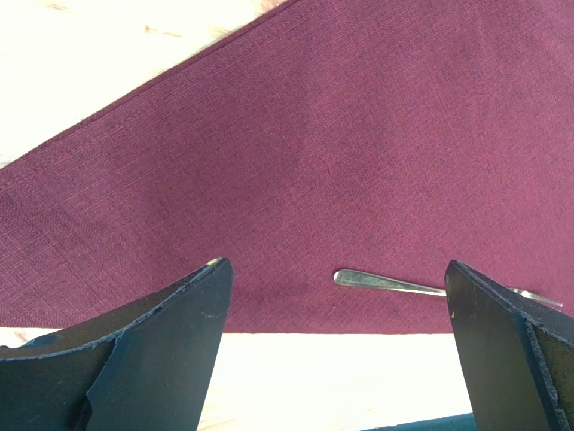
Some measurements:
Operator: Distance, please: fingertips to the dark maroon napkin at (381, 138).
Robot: 5.1in
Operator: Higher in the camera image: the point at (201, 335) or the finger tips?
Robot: the finger tips
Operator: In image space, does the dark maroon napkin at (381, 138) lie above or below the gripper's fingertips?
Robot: above
